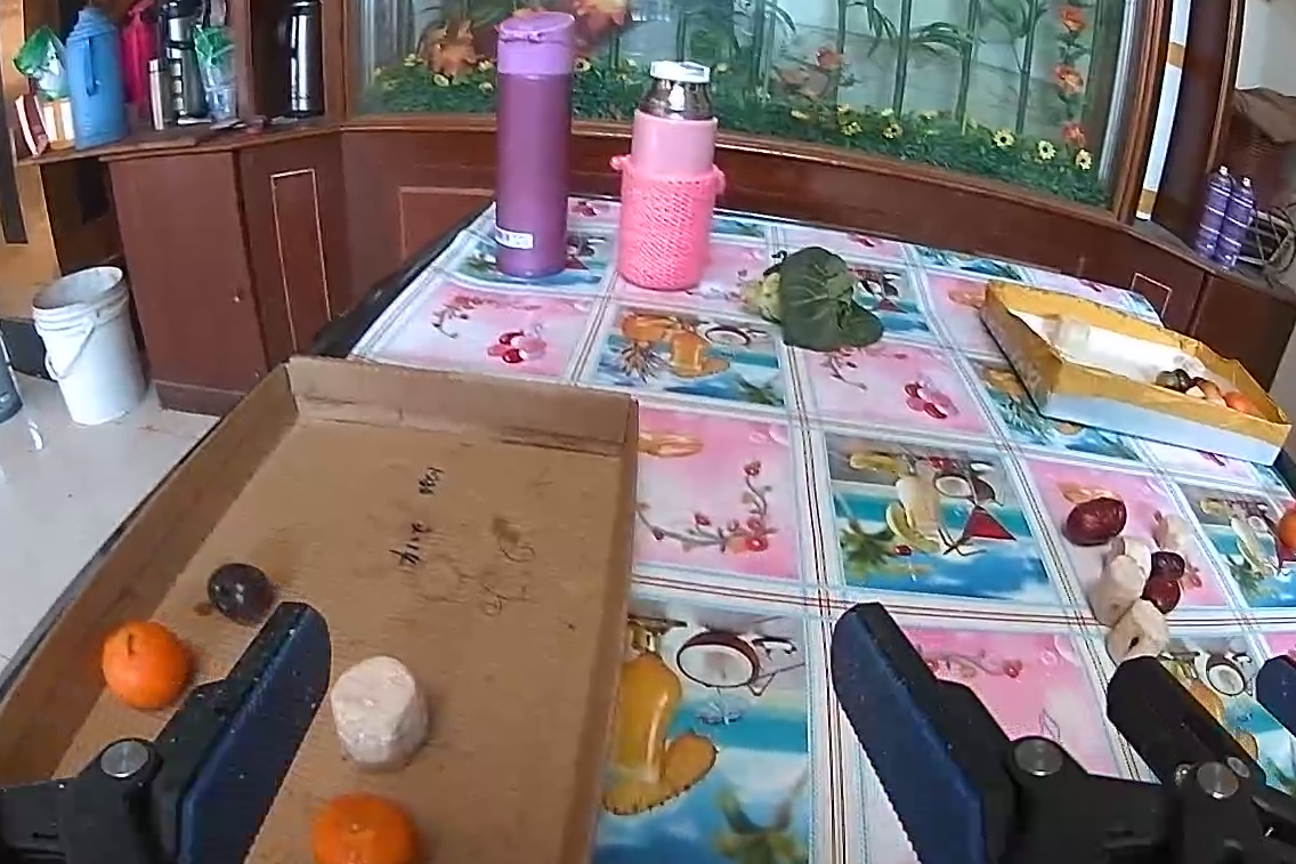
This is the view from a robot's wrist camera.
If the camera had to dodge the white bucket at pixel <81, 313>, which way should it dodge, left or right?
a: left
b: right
b
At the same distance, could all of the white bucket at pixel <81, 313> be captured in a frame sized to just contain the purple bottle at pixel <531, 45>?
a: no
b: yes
a
